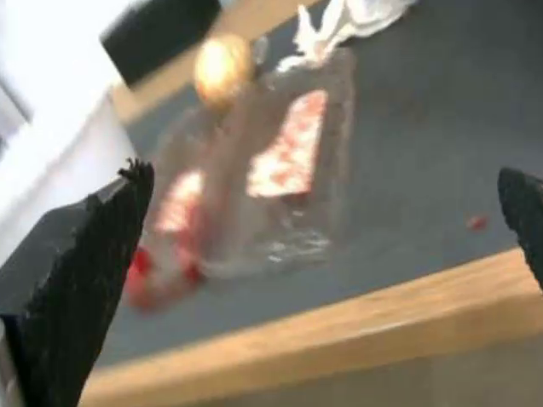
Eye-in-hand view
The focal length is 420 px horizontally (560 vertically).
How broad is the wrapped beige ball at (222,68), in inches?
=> 2.9
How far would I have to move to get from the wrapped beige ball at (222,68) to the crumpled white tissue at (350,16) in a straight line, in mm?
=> 153
